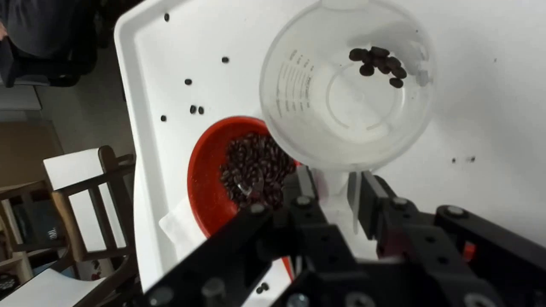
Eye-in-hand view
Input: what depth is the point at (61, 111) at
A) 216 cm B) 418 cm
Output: A) 216 cm
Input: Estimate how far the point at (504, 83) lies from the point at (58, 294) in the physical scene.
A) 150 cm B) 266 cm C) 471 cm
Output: A) 150 cm
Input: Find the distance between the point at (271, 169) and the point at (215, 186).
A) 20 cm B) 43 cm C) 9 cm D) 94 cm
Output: C) 9 cm
